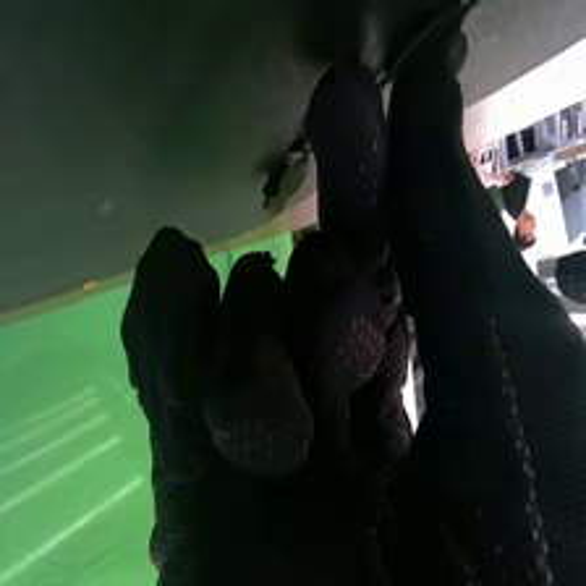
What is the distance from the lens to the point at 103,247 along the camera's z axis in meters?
0.170

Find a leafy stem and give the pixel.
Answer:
[275, 181]
